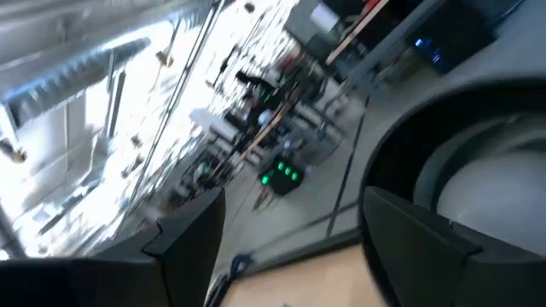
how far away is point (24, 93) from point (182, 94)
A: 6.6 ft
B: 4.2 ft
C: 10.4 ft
A
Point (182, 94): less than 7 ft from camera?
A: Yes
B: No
B
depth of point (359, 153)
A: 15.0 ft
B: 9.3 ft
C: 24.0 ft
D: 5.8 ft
B
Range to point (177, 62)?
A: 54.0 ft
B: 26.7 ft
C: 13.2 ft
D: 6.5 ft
C
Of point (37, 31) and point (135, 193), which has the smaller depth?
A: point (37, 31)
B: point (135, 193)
A
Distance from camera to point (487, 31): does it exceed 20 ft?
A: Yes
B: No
B
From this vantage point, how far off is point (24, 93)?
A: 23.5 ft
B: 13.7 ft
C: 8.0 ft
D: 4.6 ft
C
